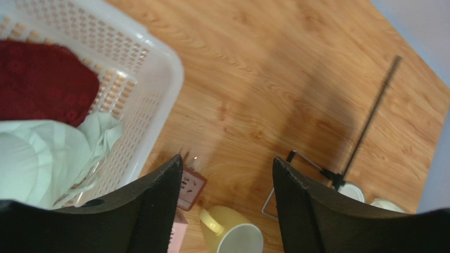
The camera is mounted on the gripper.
Which should be considered farther from the gripper's fingertips, the pale crumpled cloth located at <47, 158> or the white basket located at <158, 58>?
The pale crumpled cloth
To line the gripper up with the bra located at <42, 81> along the image's horizontal axis, should it move left or right?
Left
Would a 4 inches advance of the gripper push its fingertips past the spot where they're even with the bra located at <42, 81>? True or false?
False
In the frame, which way do you look from the pale crumpled cloth located at <47, 158> to find the bra located at <42, 81>: down or up?
Up
